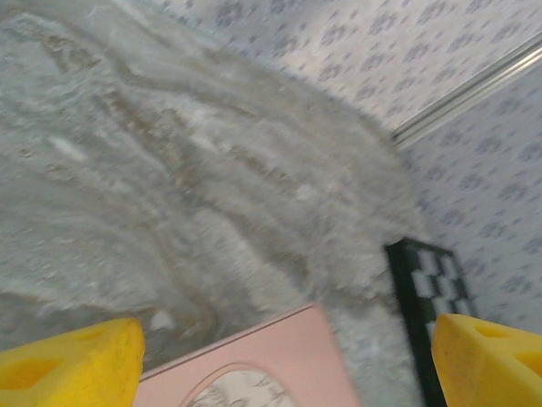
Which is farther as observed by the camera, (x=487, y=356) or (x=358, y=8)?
(x=358, y=8)

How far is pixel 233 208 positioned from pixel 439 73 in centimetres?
58.4

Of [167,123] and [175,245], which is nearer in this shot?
[175,245]

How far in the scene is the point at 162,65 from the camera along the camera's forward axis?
0.46m

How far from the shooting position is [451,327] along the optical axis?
0.265 ft

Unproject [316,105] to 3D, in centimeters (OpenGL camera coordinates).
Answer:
(8.6, 18.4, -67.1)

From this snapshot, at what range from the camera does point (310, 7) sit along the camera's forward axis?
1.846 ft

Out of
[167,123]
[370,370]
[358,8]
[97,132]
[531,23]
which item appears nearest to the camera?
[97,132]

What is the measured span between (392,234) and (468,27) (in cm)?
41.2

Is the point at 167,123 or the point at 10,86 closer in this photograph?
the point at 10,86

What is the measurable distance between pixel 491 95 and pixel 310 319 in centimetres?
72.3

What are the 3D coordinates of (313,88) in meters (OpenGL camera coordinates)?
(0.084, 0.227, -0.699)

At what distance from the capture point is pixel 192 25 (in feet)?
1.76

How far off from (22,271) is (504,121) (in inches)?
33.68

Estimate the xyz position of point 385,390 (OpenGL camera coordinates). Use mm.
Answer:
(149, -243, -456)

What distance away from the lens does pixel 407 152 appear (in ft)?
2.98

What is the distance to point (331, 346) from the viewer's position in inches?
12.32

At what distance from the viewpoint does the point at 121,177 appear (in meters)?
0.35

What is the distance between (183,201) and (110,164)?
0.08 m

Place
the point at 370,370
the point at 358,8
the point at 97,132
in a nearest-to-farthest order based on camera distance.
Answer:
the point at 97,132, the point at 370,370, the point at 358,8

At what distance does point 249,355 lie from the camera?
0.26 metres

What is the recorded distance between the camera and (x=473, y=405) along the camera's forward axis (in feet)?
0.24

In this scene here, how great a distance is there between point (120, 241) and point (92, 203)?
0.04m
